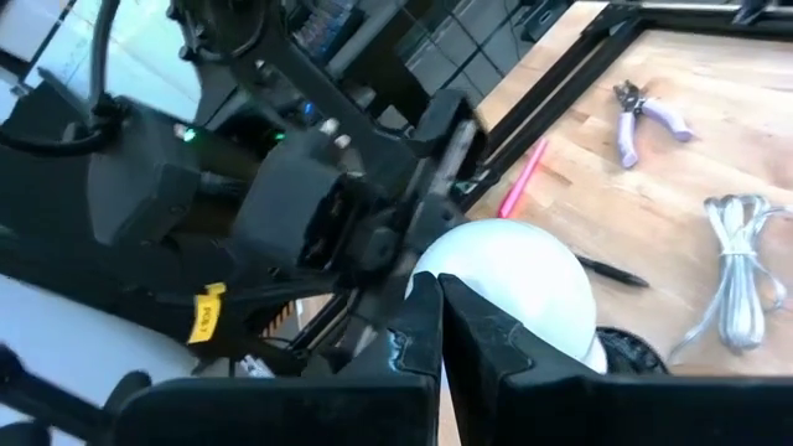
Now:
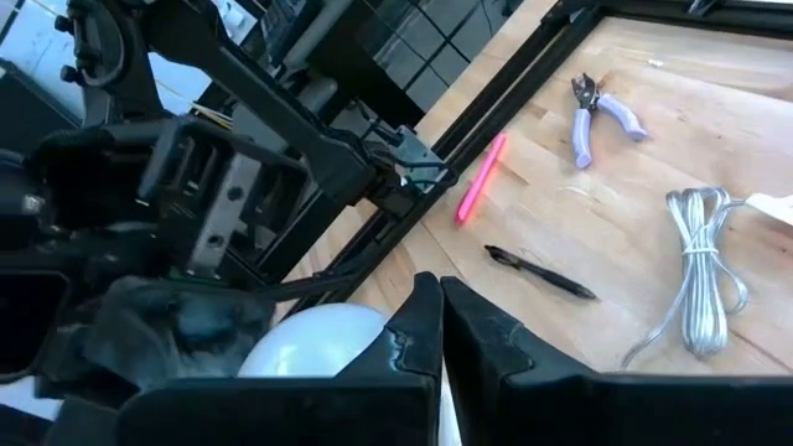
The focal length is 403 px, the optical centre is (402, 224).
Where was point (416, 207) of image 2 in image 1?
[458, 206]
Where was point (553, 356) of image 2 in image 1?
on the gripper
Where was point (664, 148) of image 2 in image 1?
[713, 147]
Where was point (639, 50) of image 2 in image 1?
[683, 59]
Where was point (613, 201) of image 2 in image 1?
[662, 197]
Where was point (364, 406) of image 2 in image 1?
on the gripper
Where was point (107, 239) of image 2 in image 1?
moved
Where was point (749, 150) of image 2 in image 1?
out of view
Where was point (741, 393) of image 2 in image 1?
on the gripper
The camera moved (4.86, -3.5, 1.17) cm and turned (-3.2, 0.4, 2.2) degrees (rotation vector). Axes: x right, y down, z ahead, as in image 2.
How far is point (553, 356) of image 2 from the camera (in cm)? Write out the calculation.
In image 1: it moves with the camera, so can't triangulate
Depth ≈ 6.4 cm
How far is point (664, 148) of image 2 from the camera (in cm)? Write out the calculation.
In image 1: (713, 147)
Lens distortion: small
Corrected for the turn = (713, 147) rotated by (3.2, -0.4, -2.2) degrees = (709, 112)
Disparity in x = 709 - 664 = 45 px
Pixels from centre = 709 - 402 = 307 px
Depth = (focal length × move right - pixels from centre × move ahead) / disparity = (403 × 4.86 - 307 × 1.17) / 45 = (1958.58 - 359.19) / 45 = 1599.39 / 45 = 35.5 cm
